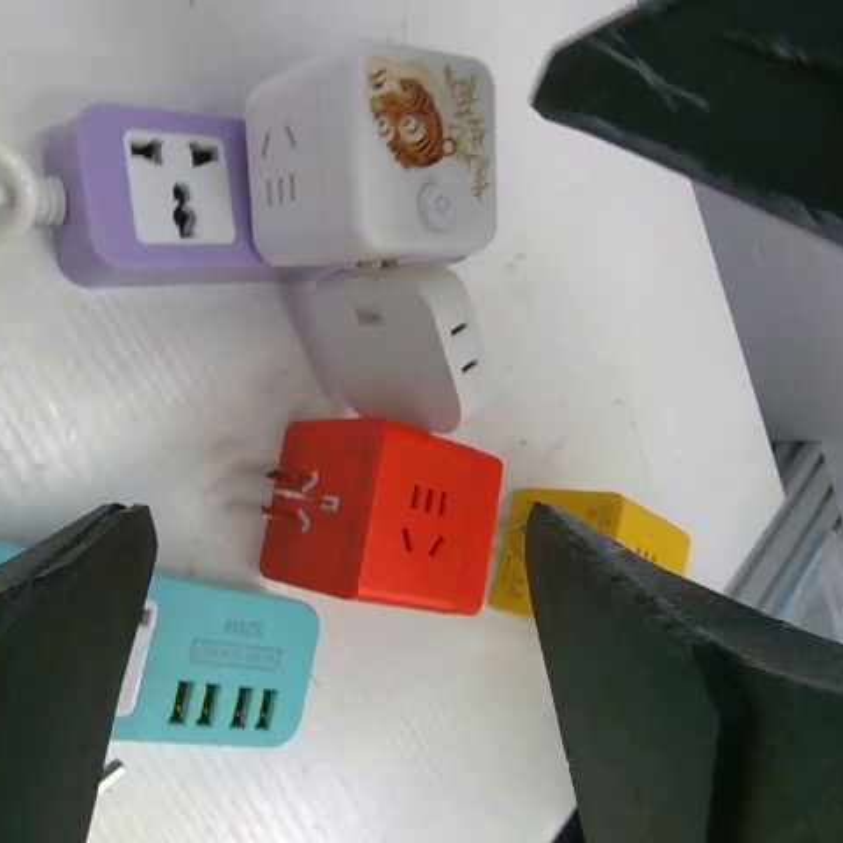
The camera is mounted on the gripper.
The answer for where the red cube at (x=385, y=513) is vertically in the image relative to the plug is down.
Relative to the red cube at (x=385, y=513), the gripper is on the left.
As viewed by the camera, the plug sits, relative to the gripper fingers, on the right.
